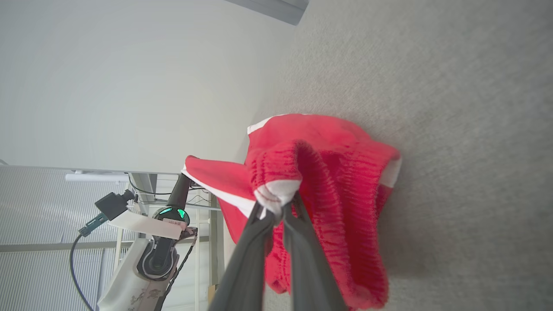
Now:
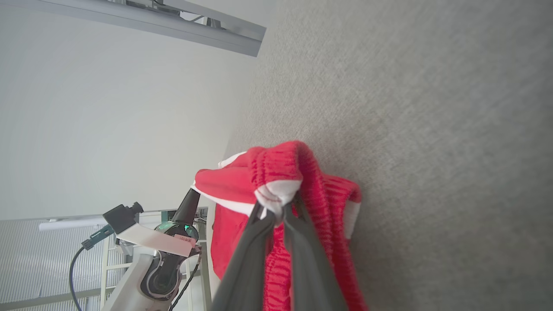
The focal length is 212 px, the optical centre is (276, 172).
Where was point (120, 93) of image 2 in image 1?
[152, 53]
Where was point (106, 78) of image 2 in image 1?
[140, 36]
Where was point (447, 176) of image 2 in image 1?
[486, 131]
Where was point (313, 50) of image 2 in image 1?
[362, 14]
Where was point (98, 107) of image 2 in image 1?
[129, 65]
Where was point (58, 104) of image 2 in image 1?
[92, 58]
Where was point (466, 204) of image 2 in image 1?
[501, 154]
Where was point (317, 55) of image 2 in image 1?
[366, 20]
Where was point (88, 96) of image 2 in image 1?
[121, 53]
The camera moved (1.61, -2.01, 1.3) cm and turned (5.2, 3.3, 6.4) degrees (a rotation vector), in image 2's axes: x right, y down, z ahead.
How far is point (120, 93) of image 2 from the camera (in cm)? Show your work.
Same point in image 1: (152, 53)
Lens distortion: small
Corrected for the turn = (152, 53) rotated by (-5.2, -3.3, -6.4) degrees = (129, 88)
Parallax in x = 129 - 120 = 9 px, too small to triangulate
Depth by eye: about 56.4 cm
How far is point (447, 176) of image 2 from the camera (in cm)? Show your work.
Same point in image 1: (486, 131)
Lens distortion: too large to triangulate
Depth by eye: about 7.7 cm
